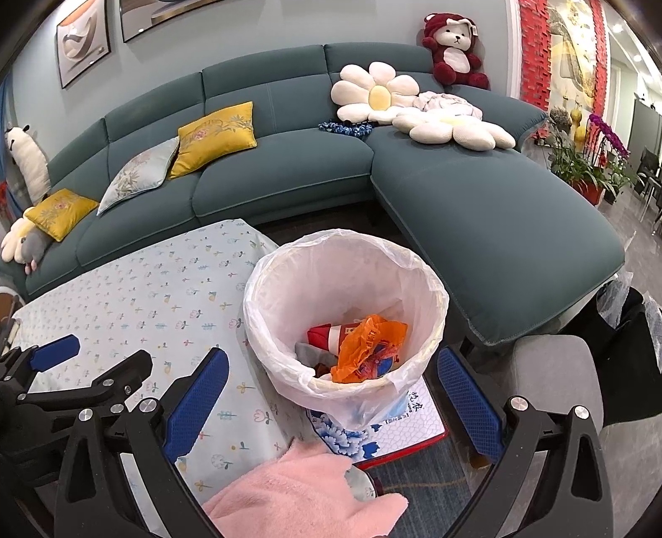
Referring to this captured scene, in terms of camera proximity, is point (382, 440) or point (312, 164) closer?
point (382, 440)

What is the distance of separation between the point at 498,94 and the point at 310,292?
5.144 feet

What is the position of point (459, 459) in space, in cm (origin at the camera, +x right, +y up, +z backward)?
(33.7, -49.3, -48.1)

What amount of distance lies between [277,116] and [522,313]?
4.378ft

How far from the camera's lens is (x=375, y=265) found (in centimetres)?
41.7

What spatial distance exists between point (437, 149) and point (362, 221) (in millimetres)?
533

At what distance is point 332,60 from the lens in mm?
1138

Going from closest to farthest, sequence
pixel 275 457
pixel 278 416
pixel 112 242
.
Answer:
pixel 275 457
pixel 278 416
pixel 112 242

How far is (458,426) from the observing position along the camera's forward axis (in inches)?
21.62

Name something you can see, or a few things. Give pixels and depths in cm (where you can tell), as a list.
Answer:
- white bag (289, 272): 39.6 cm
- teal corner sofa (289, 172): 87.0 cm
- blue-and-white box (398, 428): 41.1 cm
- red carton (326, 333): 46.5 cm
- orange crumpled wrapper (366, 348): 39.5 cm
- red plush bear (453, 51)

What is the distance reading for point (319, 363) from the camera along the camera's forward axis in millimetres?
440

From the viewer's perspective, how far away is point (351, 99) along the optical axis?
3.783 ft

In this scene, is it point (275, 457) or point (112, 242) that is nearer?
point (275, 457)

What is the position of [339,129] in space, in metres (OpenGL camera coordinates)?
(0.035, 0.602, -1.011)

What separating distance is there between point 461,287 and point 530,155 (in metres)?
1.500

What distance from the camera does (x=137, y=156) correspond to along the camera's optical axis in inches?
37.01

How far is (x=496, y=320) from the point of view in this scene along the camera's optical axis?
0.407m

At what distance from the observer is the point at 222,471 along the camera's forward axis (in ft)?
0.640
